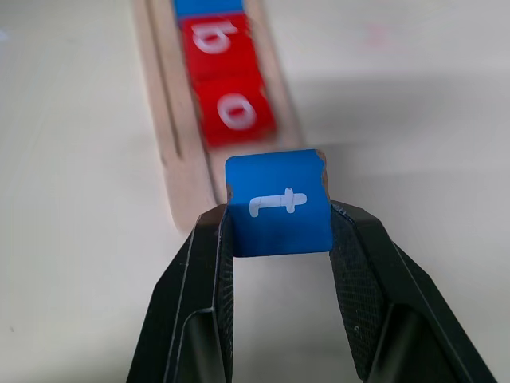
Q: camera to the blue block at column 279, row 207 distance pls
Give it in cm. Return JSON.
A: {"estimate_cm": 9.4}
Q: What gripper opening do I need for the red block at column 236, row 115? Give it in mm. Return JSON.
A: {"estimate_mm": 32}
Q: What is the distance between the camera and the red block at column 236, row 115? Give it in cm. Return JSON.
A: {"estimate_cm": 14.4}
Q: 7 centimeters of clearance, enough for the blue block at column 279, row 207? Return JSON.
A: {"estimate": true}
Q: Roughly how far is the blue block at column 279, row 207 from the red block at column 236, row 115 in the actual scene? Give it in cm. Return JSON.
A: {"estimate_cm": 6.5}
